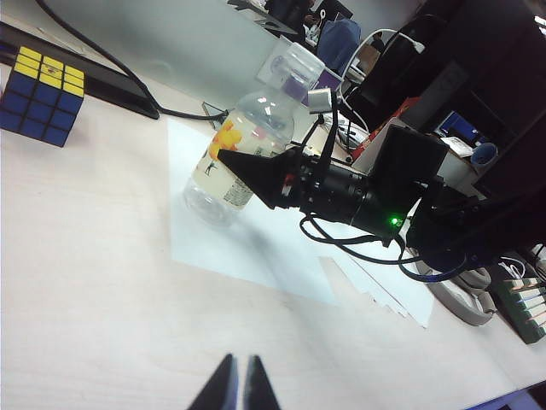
Operator: Would you say the coloured puzzle cube at pixel <43, 97> is left or right of the gripper?
Robot: Left
Operator: Within 30 mm, is the end effector aimed at the bottle at pixel <258, 128>? Reply YES or NO.
Robot: NO
Operator: Tell me the along-axis distance from the gripper's tips to the coloured puzzle cube at pixel <43, 97>.
Robot: Approximately 278 mm
Operator: How much more forward travel do the fingers need to be level with the bottle at pixel <258, 128>?
Robot: Approximately 302 mm
